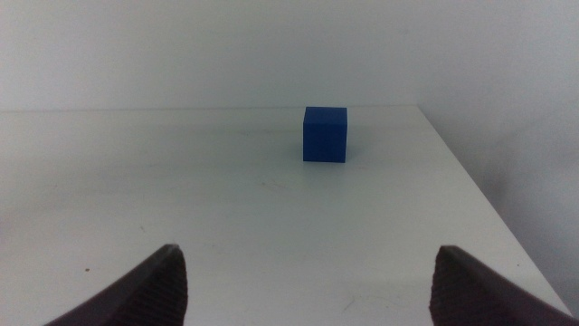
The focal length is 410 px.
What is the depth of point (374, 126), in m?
0.579
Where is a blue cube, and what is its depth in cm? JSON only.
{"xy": [325, 134], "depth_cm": 46.8}
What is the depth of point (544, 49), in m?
0.543
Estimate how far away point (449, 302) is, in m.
0.107
